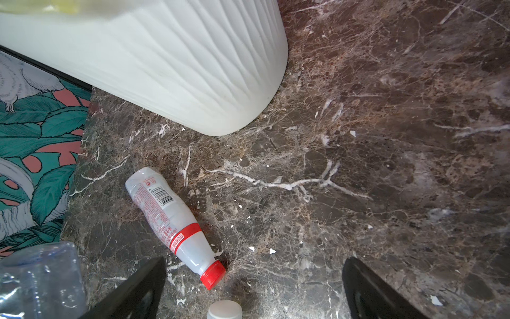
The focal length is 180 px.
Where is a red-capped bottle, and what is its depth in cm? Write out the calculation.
Location: (171, 218)
Edges: (134, 173), (219, 281)
Apparent size = sqrt((219 - 134)^2 + (281 - 173)^2) = 137 px
Actual size ≈ 20.0 cm
Depth = focal length * actual size / apparent size = 180 * 20.0 / 137 = 26.3 cm
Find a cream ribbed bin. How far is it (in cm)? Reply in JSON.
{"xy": [165, 68], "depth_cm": 15.4}
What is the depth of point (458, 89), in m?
0.173
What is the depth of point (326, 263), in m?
0.194
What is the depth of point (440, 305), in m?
0.150
